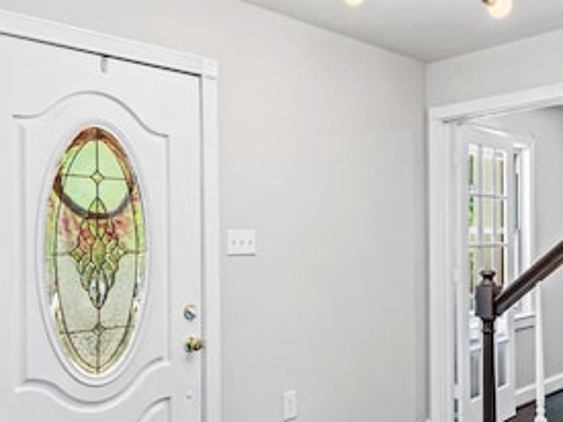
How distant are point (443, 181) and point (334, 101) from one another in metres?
0.92

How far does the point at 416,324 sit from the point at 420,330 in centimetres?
6

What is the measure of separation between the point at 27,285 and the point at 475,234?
9.61 feet

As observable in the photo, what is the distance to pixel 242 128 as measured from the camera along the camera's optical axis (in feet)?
10.1

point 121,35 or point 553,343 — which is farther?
point 553,343

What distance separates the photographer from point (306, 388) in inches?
130

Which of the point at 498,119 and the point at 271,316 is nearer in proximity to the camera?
the point at 271,316

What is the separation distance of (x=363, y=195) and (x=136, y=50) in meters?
1.53

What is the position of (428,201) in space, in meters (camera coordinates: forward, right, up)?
(4.00, 0.93, 0.05)

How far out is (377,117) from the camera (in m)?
3.76

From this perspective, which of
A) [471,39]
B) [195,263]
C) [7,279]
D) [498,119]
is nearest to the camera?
[7,279]

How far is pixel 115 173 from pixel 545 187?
3820mm

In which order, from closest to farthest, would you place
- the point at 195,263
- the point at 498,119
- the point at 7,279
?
the point at 7,279
the point at 195,263
the point at 498,119

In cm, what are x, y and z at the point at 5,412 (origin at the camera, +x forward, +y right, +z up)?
(231, -95, -70)

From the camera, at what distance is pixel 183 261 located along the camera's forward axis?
2.82 metres

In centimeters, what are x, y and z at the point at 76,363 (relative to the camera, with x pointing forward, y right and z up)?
(249, -76, -58)

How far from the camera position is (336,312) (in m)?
3.48

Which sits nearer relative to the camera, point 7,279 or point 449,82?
point 7,279

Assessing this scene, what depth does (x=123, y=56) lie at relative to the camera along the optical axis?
266 cm

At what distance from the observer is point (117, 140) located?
264cm

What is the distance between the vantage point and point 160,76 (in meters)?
2.78

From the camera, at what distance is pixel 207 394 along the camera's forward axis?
2.86 metres

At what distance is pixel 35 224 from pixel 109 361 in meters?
0.61
